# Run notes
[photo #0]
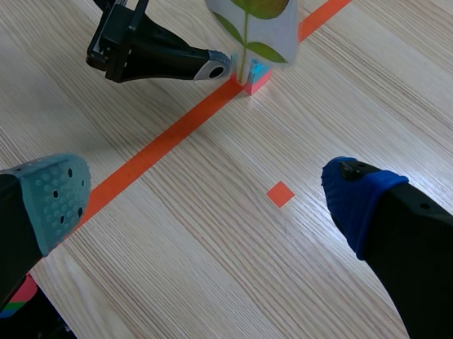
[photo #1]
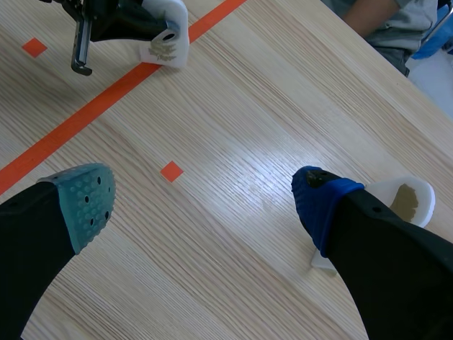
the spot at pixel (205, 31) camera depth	398 mm
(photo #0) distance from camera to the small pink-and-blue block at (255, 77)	312 mm
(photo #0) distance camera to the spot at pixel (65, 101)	336 mm
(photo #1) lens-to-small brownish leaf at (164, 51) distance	332 mm
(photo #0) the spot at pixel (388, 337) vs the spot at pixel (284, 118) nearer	the spot at pixel (388, 337)
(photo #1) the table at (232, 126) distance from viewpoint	370 mm
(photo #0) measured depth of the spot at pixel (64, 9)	375 mm
